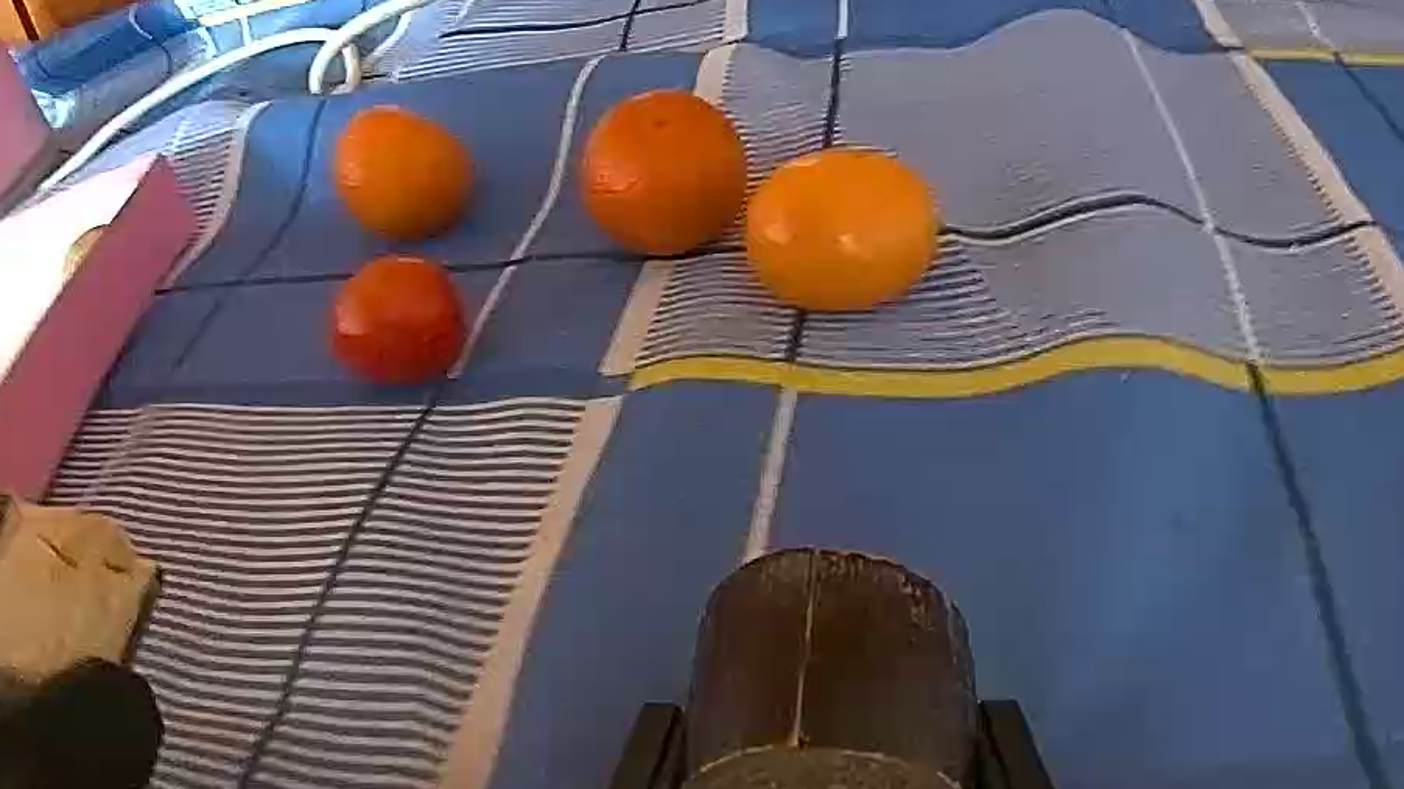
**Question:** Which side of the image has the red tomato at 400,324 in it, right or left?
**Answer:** left

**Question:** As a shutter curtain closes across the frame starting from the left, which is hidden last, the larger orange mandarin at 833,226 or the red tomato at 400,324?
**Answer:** the larger orange mandarin

